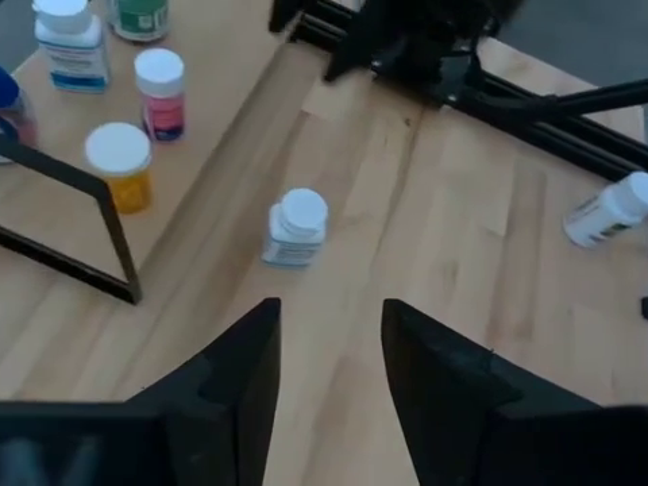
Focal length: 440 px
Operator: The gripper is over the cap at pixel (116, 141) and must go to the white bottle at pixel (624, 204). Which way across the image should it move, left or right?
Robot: right
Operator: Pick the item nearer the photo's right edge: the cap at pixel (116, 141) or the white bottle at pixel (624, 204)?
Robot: the white bottle
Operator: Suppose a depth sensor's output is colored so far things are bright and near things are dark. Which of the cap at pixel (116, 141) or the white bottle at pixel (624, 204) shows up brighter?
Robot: the white bottle
